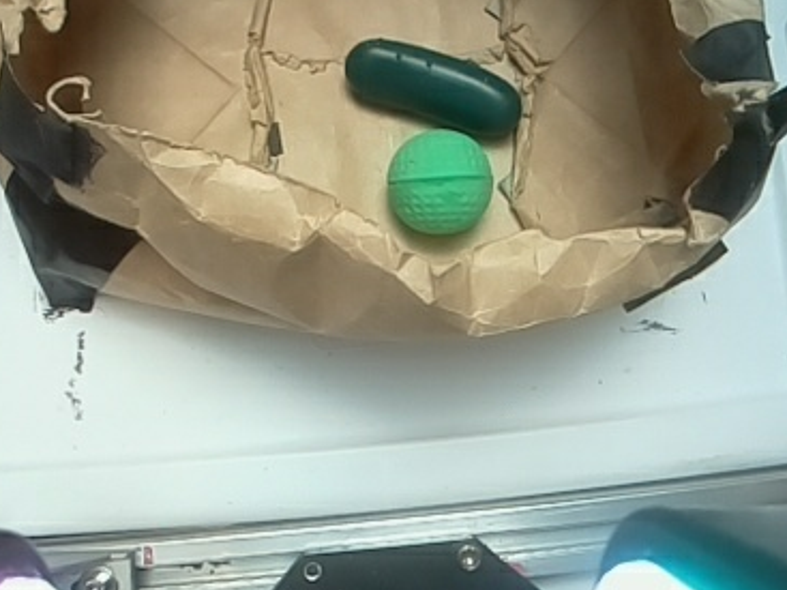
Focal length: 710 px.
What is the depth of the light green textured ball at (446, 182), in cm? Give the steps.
Real size ≈ 3.8 cm
Edge pixels: (389, 182), (492, 182)
Size in pixels = 492 - 389 = 103 px
Distance from the camera = focal length * real size / size in pixels = 710 * 3.8 / 103 = 26.2 cm
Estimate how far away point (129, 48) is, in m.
0.299
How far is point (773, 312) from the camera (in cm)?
29.7
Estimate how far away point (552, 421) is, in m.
0.294
